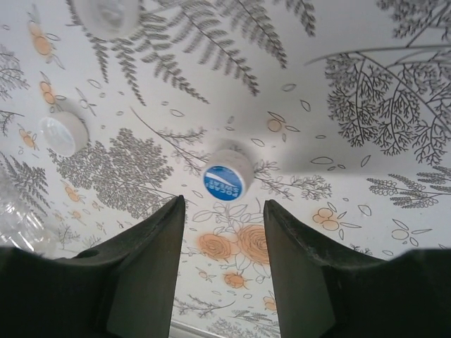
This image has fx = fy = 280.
Operator: Would moving the blue-topped cap at (227, 178) leftward in the camera view bring it horizontally closer to the plain cap at (62, 134)?
Robot: yes
Operator: Would at least one of these be false in the camera view: 'the plain cap at (62, 134) is left of the gripper', 'the gripper is right of the plain cap at (62, 134)'?
Robot: no
